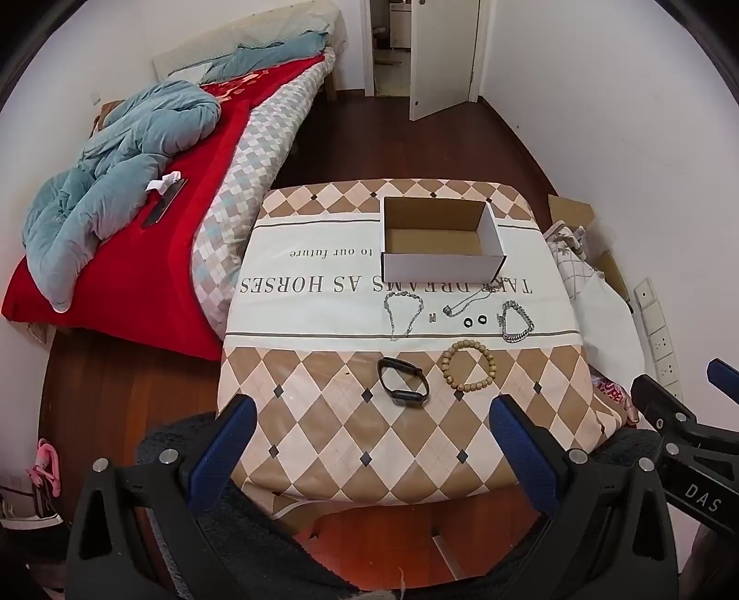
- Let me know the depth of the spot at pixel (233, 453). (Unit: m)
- Around 0.082 m.
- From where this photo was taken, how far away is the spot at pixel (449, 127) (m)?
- Roughly 1.529 m from the viewpoint.
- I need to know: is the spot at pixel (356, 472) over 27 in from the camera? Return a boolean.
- false
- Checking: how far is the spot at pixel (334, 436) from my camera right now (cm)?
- It's about 33.2 cm away.
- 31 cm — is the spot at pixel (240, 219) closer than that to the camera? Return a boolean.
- false
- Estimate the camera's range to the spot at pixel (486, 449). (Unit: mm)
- The spot at pixel (486, 449) sits about 313 mm away.
